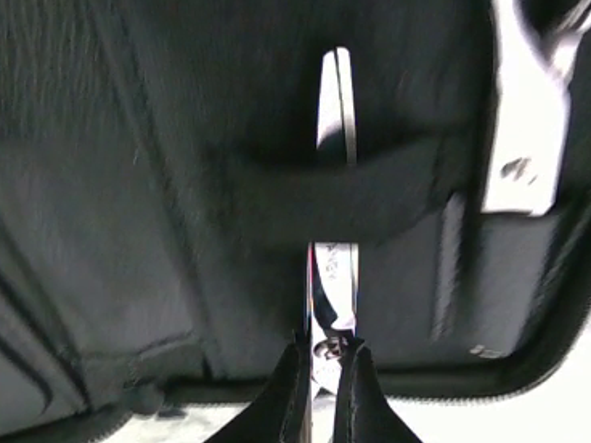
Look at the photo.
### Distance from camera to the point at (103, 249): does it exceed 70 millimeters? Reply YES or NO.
YES

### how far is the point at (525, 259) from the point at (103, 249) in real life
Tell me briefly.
I'd say 79 millimeters.

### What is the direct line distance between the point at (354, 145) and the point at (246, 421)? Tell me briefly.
Close to 45 millimeters.

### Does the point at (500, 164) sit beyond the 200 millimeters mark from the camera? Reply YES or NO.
NO

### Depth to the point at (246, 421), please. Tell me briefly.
Maybe 93 millimeters.

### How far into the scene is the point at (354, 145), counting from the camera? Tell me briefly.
Around 100 millimeters.

